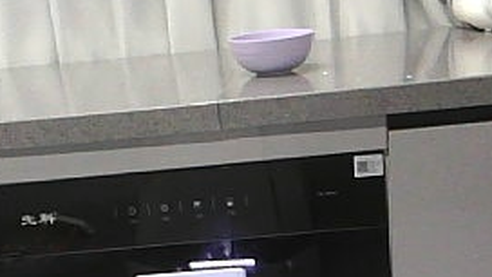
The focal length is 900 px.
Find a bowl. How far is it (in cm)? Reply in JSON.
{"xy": [266, 53], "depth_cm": 132.7}
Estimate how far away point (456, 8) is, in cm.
165.4
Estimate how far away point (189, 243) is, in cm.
128.9
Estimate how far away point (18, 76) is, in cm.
166.1
